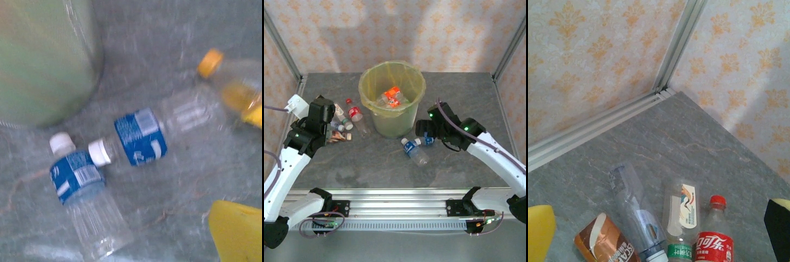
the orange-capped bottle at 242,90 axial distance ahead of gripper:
0.165 metres
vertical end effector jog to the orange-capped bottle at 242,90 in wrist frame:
up: 0.008 metres
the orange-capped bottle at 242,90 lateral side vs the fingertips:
right
